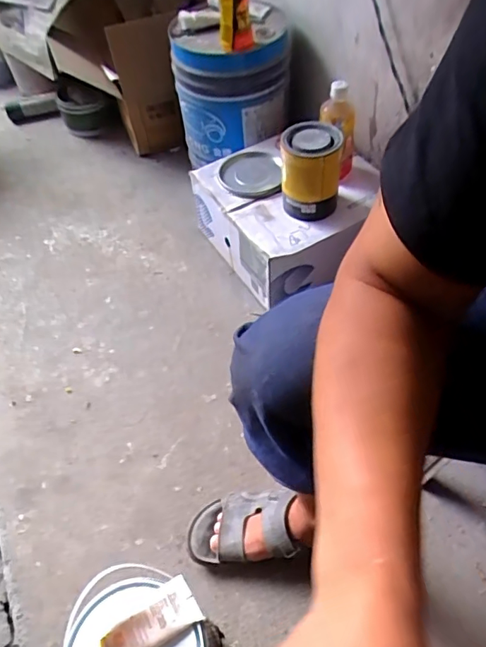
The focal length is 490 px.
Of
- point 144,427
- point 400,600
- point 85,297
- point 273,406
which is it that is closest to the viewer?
point 400,600

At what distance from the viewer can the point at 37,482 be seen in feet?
2.689

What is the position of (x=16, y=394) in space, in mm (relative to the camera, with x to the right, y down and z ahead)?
(-434, 137, 938)

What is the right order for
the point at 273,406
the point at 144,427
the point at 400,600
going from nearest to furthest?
1. the point at 400,600
2. the point at 273,406
3. the point at 144,427

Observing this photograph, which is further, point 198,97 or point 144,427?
point 198,97

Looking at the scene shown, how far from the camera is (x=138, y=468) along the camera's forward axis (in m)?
0.827

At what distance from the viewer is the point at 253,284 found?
103.2 centimetres

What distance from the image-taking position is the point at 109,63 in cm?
138.6

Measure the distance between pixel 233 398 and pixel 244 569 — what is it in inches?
15.34

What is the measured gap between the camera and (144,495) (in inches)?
31.09

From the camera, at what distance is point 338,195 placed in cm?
96.8

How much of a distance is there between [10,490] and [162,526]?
0.904ft

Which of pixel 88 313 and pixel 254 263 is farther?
pixel 88 313

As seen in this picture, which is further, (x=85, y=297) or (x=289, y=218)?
(x=85, y=297)

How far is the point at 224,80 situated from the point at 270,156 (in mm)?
206

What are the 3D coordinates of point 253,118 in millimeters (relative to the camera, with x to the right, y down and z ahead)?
(24, -476, 1140)

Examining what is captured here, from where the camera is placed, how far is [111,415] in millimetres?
897

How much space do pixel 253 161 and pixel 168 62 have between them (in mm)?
376

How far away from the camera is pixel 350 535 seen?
25.6 cm

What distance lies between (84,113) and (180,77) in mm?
443

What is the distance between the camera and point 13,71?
5.240 ft

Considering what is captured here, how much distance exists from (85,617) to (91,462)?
32.5 cm

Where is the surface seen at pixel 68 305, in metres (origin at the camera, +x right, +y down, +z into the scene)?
(-0.382, -0.040, 1.072)
